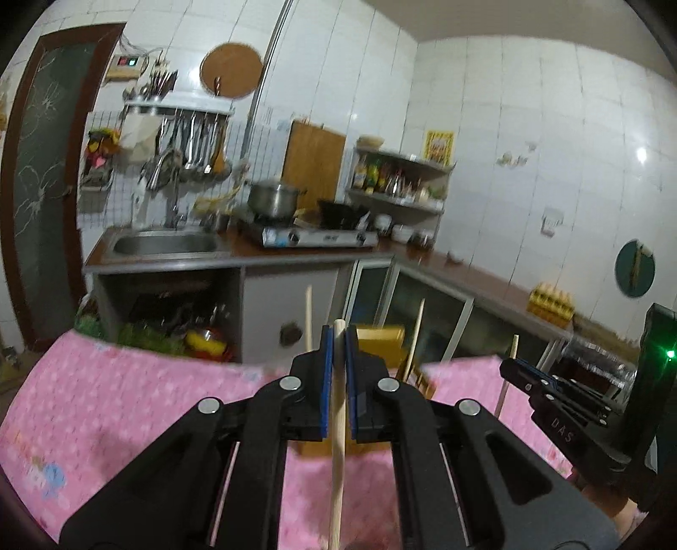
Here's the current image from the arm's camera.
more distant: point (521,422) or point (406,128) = point (406,128)
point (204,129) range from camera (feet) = 3.5
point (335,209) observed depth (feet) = 4.6
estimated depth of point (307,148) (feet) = 5.0
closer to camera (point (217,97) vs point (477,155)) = point (217,97)
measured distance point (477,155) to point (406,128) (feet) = 2.4
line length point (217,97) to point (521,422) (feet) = 5.7
